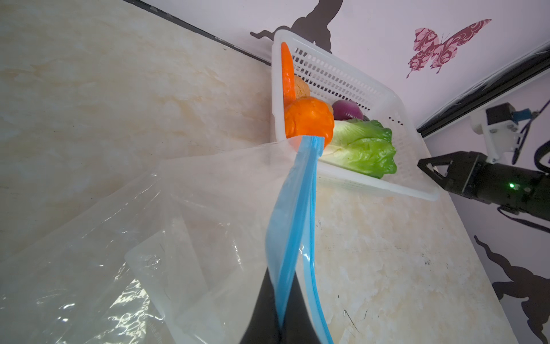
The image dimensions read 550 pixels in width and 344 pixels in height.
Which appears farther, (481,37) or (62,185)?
(481,37)

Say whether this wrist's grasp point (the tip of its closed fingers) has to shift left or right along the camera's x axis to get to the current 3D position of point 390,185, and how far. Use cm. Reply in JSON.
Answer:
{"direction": "right", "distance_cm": 17.8}

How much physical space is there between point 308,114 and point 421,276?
405 mm

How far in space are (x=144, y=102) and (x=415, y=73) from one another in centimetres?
70.2

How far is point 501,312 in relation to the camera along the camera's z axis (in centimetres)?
47.1

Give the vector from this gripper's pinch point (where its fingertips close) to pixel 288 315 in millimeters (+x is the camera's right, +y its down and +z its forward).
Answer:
(4, -5, -31)

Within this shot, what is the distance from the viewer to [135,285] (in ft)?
0.630

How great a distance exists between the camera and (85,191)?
0.678ft

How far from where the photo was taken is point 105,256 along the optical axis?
19.2 centimetres

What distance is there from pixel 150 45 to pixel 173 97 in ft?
0.345

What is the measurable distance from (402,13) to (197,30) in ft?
1.523

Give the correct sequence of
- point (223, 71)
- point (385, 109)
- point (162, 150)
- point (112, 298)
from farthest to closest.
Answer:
point (385, 109)
point (223, 71)
point (162, 150)
point (112, 298)

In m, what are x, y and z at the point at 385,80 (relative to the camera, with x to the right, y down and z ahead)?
(0.329, -0.240, 0.586)

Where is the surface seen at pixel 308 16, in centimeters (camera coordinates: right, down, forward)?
(7.0, -31.0, 43.0)

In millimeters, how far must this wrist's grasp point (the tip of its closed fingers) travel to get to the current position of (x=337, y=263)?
263

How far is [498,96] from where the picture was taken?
598 mm

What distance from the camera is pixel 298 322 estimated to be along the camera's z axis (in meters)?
0.060

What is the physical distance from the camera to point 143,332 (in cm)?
18.0

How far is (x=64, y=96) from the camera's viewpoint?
23.5 cm

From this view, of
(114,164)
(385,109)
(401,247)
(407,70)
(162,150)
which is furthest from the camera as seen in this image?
(407,70)

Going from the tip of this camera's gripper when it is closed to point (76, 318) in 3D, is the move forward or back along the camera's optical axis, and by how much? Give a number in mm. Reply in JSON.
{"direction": "forward", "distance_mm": 74}

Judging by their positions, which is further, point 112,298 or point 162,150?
point 162,150

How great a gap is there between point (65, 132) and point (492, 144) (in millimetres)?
588

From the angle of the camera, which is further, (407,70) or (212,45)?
(407,70)

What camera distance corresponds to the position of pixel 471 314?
417 millimetres

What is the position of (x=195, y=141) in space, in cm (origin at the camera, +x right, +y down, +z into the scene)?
(-12.5, -3.2, 29.1)

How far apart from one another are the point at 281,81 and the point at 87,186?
0.265 m
